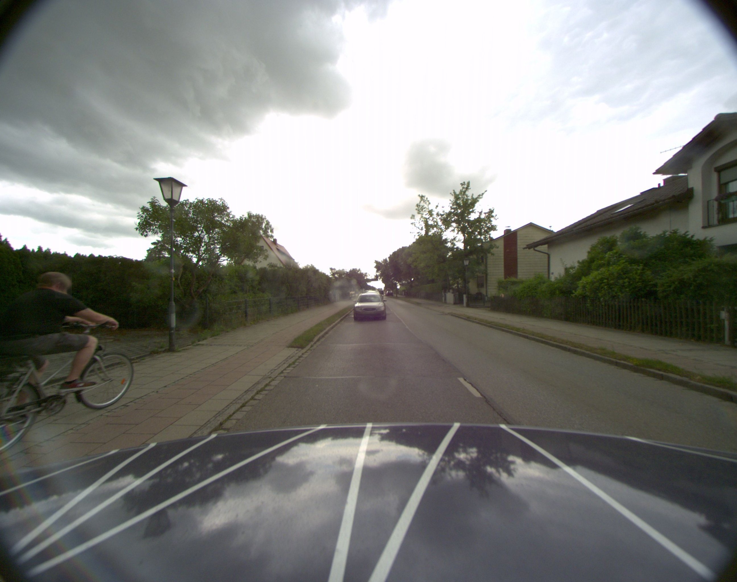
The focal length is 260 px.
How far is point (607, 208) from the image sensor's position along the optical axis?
61.0 feet

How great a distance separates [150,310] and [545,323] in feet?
50.9

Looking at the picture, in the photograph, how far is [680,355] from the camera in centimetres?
571

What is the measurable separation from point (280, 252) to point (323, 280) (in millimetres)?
17279

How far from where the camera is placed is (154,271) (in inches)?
403

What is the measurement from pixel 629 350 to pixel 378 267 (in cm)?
6329

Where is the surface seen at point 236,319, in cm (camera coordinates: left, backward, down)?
(529, -1027, 102)

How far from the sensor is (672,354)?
5795 mm

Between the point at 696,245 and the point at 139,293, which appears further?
the point at 696,245

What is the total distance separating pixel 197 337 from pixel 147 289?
2978mm

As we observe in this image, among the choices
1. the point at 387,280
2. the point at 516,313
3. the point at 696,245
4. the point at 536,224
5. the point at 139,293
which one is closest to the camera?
the point at 139,293

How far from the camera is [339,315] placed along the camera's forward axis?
15.6m

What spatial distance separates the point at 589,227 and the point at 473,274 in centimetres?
1333

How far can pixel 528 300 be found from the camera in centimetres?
1329

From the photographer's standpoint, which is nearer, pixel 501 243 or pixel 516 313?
pixel 516 313

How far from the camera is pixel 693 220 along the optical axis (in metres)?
9.63

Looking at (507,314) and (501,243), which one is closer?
(507,314)

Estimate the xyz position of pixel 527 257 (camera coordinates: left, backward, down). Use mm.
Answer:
(-17408, -28506, -3973)

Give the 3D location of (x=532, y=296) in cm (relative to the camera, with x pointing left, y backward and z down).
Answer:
(-813, -1291, 13)

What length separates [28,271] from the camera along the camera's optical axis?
872 centimetres

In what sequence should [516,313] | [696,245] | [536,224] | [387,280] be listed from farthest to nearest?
[387,280]
[536,224]
[516,313]
[696,245]

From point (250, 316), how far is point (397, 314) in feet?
30.6

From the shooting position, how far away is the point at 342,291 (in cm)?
3961
